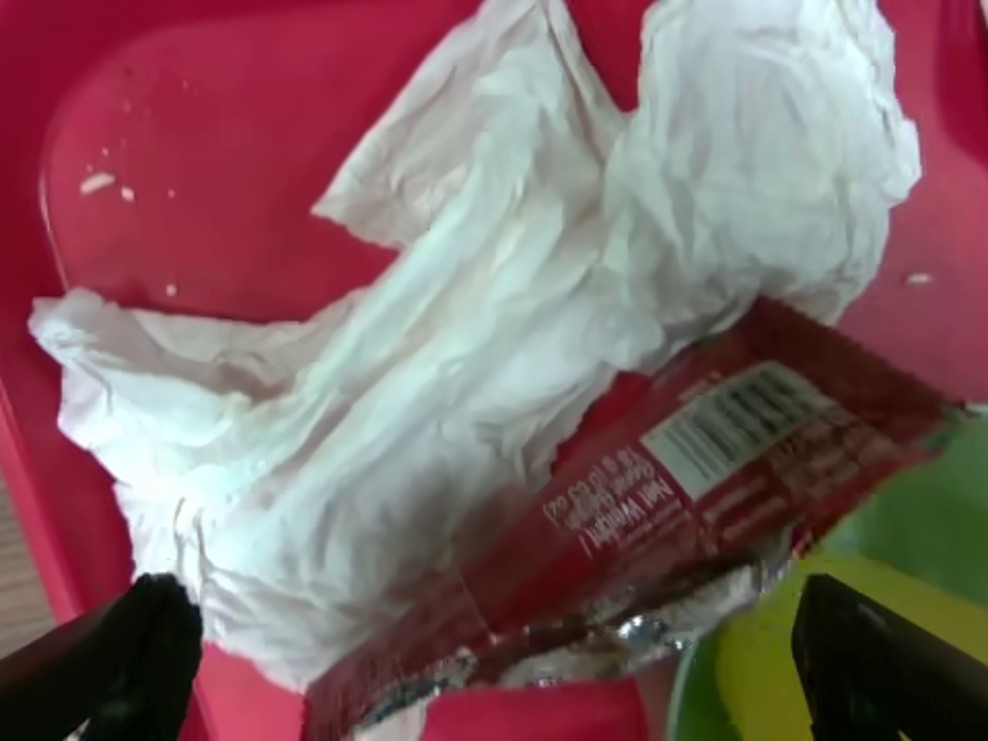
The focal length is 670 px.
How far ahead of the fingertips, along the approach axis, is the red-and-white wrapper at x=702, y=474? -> 2.6 centimeters
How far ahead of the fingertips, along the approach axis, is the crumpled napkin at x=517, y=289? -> 5.3 centimeters
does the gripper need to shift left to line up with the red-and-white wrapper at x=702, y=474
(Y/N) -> N
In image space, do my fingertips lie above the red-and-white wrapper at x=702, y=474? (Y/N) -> N
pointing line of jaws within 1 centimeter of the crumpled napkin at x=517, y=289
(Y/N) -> N
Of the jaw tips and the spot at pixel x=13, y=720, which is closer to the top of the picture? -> the jaw tips
